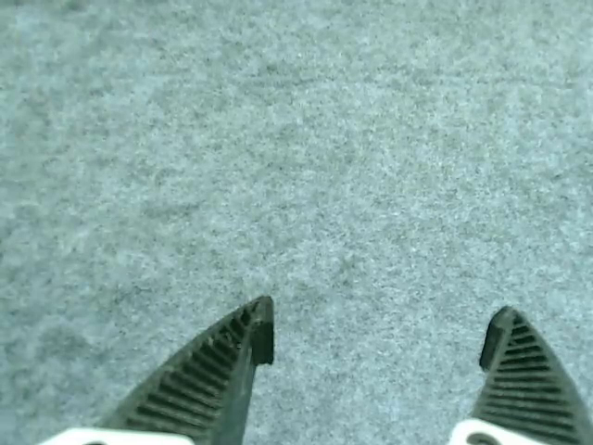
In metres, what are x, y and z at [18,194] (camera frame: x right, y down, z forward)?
(-0.107, -0.010, 0.154)

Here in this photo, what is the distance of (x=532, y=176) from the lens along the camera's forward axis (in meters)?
0.19

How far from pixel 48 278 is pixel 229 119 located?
0.09m

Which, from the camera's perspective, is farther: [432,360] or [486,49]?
[486,49]

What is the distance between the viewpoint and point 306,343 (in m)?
0.16

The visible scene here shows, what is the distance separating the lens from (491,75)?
0.20 m

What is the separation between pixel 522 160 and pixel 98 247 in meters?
0.18

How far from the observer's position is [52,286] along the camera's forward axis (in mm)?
149

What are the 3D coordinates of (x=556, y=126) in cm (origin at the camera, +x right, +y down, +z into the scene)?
(11.8, -4.6, 19.9)

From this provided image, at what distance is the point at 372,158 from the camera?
180mm

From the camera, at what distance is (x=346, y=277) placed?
0.17 meters

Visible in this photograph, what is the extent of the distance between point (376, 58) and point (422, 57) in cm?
2.3

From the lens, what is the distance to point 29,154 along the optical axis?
0.16 m

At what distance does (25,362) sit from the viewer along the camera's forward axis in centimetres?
14.1

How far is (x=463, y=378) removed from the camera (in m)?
0.16

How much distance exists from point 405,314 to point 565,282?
0.242 ft

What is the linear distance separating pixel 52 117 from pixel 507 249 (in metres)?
0.19

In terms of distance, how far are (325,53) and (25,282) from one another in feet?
0.51

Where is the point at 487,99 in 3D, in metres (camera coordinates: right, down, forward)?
(0.084, -0.058, 0.198)

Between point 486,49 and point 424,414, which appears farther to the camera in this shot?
point 486,49
